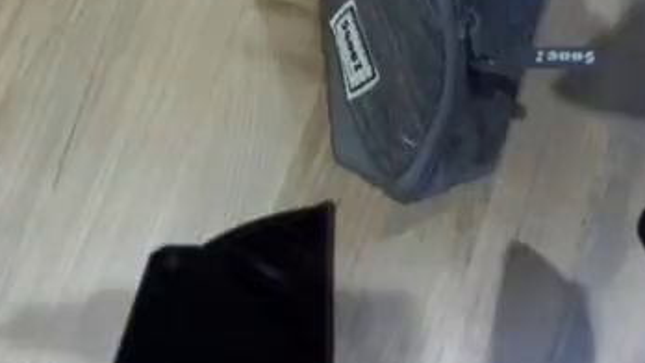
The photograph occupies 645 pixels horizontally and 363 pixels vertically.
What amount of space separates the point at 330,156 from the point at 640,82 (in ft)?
0.526

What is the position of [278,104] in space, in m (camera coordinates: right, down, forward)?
(-0.020, -0.035, 0.310)

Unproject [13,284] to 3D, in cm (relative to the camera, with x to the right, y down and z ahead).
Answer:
(-12.7, 4.2, 28.3)

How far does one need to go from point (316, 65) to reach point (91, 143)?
0.106 meters

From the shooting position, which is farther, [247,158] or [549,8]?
[549,8]

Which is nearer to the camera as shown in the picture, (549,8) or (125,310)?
(125,310)

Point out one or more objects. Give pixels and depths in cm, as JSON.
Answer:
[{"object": "small white label", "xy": [354, 52], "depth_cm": 27.6}, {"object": "bag", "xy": [436, 32], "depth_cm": 24.4}]

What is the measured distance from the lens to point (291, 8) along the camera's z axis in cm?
32.0

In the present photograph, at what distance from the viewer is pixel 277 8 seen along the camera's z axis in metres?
0.319

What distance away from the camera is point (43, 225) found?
28.9cm

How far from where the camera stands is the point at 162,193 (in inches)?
11.68

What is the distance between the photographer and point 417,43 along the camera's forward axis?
0.251 m

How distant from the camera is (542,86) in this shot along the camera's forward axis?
0.325 m

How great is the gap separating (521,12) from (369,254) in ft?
0.407

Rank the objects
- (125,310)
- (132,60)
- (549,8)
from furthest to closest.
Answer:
1. (549,8)
2. (132,60)
3. (125,310)

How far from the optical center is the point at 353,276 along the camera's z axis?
0.976 feet

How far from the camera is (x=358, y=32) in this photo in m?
0.273

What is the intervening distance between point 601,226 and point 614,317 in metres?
0.042
